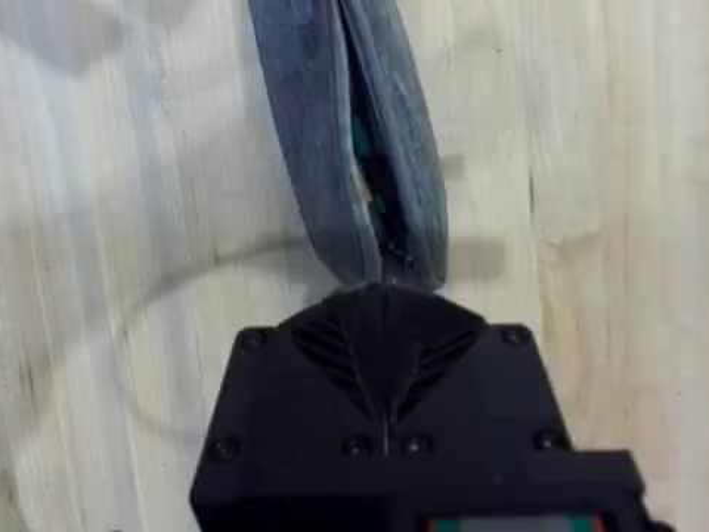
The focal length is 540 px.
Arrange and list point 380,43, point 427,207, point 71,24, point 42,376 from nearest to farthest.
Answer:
point 380,43 < point 427,207 < point 71,24 < point 42,376

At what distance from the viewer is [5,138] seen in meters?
0.337

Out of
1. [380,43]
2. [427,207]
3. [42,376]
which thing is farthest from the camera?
[42,376]

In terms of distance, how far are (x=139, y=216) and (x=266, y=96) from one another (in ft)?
0.360

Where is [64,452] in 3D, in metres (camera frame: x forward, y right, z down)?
(0.360, -0.187, 0.121)

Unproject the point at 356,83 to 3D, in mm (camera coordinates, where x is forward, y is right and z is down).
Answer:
(259, 1, -88)

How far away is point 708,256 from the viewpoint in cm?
36.6

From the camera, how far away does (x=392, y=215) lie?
29.8 centimetres

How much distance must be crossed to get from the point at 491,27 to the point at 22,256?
32.9cm

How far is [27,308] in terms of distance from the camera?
0.349 meters

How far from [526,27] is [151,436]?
1.189 ft

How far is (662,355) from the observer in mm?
372

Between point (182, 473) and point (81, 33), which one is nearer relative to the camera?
point (81, 33)

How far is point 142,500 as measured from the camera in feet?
1.200

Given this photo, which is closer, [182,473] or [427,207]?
[427,207]

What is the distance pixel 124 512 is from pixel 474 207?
307mm

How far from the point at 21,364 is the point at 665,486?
1.468 ft

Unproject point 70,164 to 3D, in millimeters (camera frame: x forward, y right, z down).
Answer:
(340, -175, -63)

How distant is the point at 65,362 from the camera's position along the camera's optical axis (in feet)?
1.160

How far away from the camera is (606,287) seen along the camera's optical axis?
36.5 centimetres

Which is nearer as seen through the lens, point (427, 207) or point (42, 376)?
point (427, 207)

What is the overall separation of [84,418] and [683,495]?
0.419 m

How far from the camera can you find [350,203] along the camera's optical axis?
270 mm
